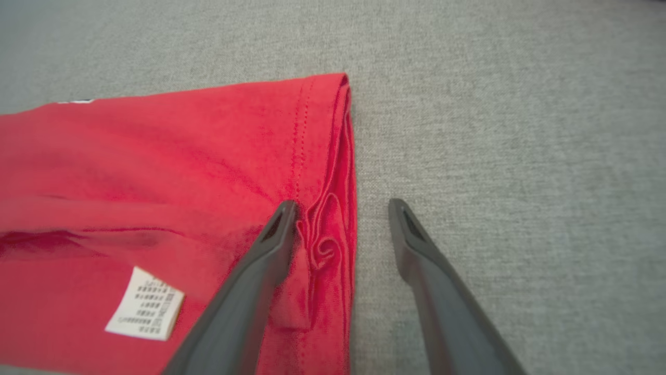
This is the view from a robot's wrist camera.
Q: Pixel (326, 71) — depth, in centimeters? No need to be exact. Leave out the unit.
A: 13
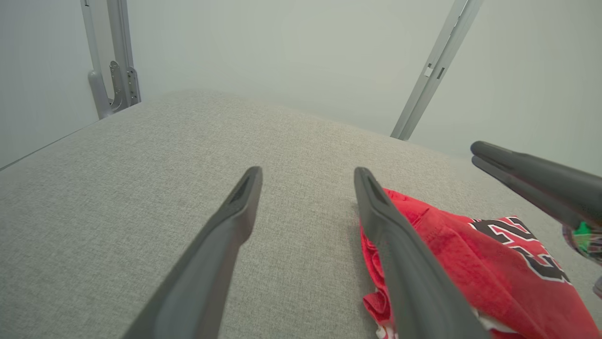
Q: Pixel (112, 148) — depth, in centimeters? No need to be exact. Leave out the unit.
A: 27
